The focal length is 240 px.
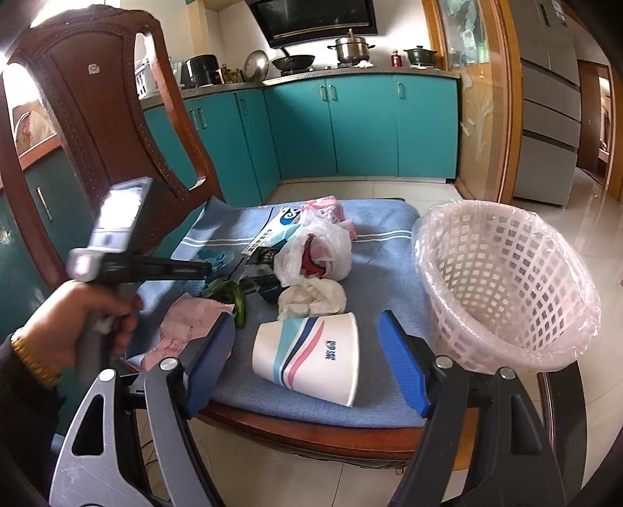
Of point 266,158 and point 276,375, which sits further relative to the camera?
point 266,158

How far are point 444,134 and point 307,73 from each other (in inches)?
37.42

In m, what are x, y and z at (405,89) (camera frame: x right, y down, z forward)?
(0.588, -0.995, 1.117)

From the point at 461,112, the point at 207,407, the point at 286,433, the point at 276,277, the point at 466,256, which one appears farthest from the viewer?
the point at 461,112

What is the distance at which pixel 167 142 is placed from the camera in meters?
0.686

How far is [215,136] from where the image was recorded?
3.138 feet

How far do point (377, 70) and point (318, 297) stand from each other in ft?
4.802

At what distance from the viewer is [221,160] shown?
1.029 metres

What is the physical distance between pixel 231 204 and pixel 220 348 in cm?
114.5

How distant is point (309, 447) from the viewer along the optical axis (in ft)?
0.513

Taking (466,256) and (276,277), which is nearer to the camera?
(276,277)

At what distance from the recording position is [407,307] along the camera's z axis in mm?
239

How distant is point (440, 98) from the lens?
108.8cm

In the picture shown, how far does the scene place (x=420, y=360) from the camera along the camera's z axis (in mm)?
77

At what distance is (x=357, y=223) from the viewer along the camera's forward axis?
382 mm

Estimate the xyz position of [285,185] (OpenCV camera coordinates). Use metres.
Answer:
(-0.169, -0.494, 1.706)

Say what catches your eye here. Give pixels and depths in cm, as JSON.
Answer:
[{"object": "paper cup", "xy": [307, 357], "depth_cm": 18.2}]

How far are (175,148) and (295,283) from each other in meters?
0.815
